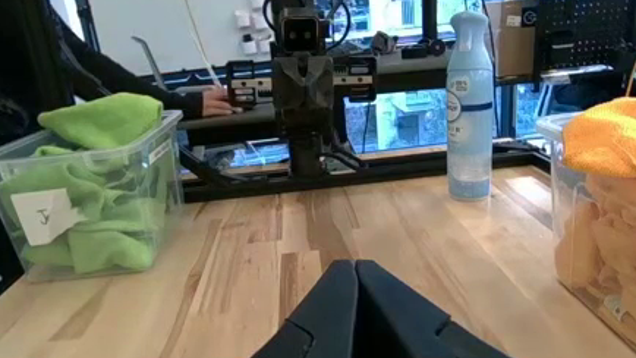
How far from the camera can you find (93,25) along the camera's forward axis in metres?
3.337

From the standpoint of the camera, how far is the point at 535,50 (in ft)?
7.521

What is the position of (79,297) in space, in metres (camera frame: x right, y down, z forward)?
(-0.256, 0.127, 0.500)

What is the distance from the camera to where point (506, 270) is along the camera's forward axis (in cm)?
47.1

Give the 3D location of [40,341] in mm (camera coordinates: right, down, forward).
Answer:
(-256, 149, 425)

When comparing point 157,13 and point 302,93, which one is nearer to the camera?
point 302,93

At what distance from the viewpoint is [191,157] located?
74.8 cm

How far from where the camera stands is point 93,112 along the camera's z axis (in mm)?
524

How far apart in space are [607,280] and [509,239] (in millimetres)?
169

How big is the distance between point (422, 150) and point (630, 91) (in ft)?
6.434

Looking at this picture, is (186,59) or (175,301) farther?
(186,59)

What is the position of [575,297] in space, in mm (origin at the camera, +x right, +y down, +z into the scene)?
(226, 104, 415)

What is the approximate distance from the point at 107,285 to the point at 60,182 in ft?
0.403

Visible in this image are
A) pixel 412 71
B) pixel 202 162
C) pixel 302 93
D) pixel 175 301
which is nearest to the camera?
pixel 175 301

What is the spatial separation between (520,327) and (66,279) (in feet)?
1.588

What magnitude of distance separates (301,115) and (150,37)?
9.905 ft

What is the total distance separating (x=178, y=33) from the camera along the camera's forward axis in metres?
3.346

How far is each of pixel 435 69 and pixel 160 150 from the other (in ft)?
2.311

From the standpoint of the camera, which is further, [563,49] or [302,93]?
[563,49]

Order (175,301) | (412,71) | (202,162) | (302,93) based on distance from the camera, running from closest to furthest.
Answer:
(175,301) < (302,93) < (202,162) < (412,71)

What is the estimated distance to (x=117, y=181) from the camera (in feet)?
1.671

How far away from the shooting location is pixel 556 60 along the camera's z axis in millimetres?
2280

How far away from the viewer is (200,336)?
0.412 metres
